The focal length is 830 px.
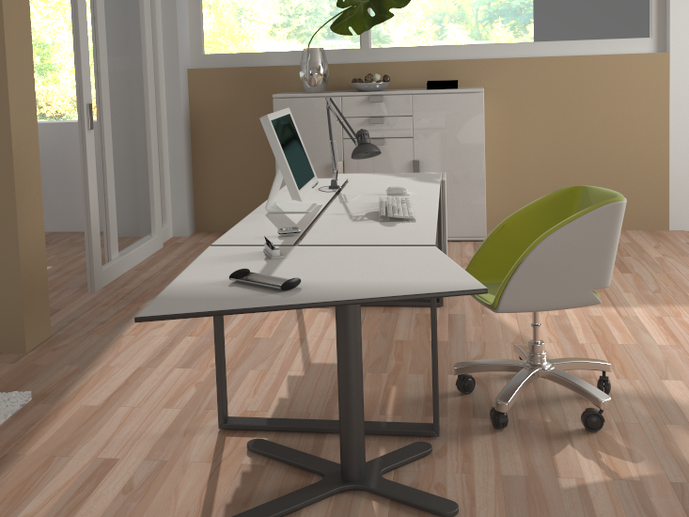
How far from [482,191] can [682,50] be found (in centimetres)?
177

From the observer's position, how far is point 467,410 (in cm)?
327

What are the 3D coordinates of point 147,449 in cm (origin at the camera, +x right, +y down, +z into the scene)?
(-69, 66, 302)

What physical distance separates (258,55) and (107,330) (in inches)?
113

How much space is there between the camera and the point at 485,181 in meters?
5.89

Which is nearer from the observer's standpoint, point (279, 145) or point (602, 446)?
point (602, 446)

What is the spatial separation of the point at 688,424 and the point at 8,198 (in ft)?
9.88

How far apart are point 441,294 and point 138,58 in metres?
3.96

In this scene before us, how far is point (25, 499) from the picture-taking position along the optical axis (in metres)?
2.71

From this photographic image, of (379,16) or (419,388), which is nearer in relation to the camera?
(419,388)

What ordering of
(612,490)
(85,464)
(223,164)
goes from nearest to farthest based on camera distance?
(612,490) < (85,464) < (223,164)

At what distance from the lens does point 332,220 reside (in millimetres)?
3351

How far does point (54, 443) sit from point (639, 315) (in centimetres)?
284

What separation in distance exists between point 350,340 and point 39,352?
2.02 meters

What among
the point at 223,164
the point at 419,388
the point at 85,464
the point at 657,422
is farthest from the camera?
the point at 223,164

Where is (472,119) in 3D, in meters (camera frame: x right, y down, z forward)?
(0.91, -0.98, 5.80)

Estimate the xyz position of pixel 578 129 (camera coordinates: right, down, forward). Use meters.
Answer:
(1.73, -0.95, 6.09)

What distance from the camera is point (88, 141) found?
15.8 ft

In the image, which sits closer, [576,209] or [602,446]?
[602,446]

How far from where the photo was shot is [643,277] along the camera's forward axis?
4.97m

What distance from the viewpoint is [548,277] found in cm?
301

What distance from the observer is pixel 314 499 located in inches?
104

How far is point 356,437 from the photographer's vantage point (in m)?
2.70
